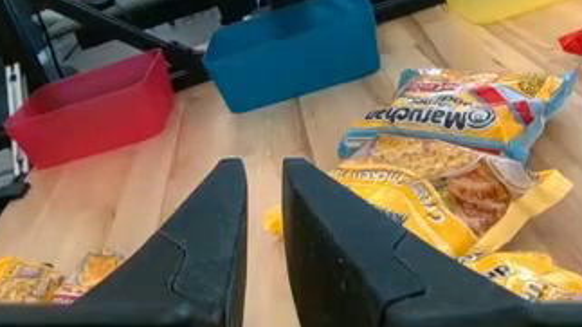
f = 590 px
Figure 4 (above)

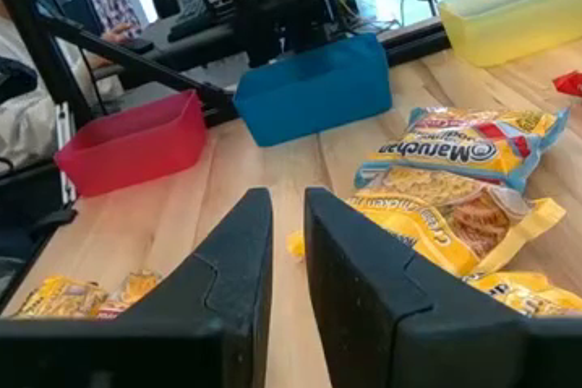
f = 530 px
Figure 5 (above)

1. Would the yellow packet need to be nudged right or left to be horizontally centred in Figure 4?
left
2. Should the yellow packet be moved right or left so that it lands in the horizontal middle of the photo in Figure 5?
left
